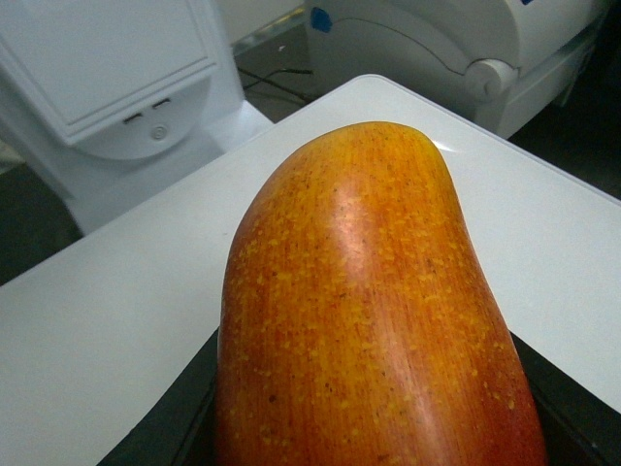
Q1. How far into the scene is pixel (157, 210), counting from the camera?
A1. Somewhere near 25.6 cm.

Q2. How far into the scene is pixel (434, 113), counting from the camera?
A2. Somewhere near 27.8 cm.

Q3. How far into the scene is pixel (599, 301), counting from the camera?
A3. Somewhere near 19.6 cm.

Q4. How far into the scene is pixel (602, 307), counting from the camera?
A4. Somewhere near 19.4 cm.

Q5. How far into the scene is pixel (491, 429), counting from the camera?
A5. Somewhere near 5.7 cm.

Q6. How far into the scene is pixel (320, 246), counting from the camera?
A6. Somewhere near 6.5 cm.

